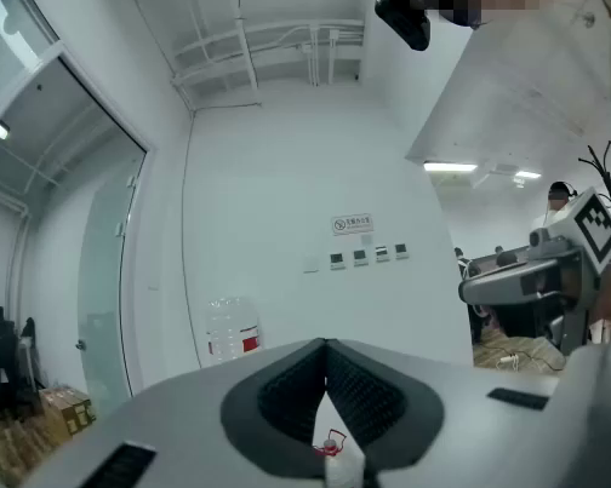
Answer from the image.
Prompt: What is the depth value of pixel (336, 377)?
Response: 0.091 m.

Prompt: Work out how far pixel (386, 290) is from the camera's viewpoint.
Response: 0.964 m.

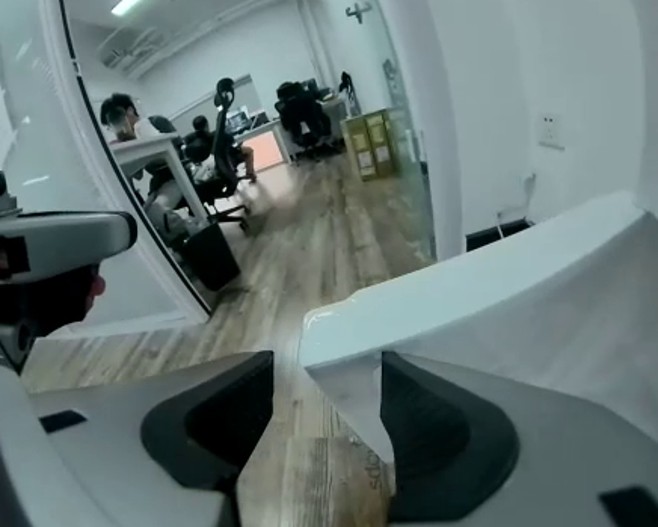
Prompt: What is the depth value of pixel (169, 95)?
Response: 3.132 m.

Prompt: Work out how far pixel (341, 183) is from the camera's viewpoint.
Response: 1.771 m.

